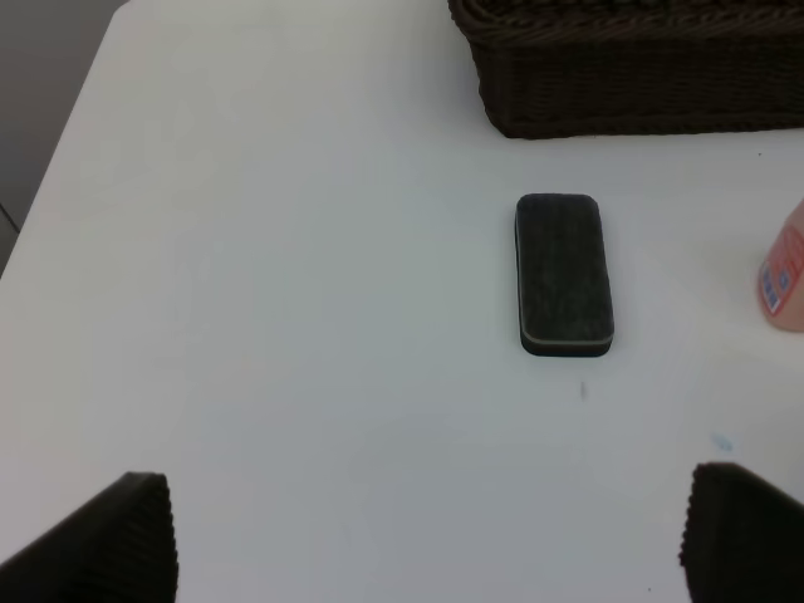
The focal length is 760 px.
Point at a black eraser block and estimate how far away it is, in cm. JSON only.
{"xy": [564, 275], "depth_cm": 43.7}
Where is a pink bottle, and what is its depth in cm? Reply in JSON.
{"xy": [785, 269], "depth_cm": 40.8}
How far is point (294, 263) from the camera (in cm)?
46.8
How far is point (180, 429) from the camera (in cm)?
40.6
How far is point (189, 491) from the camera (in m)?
0.385
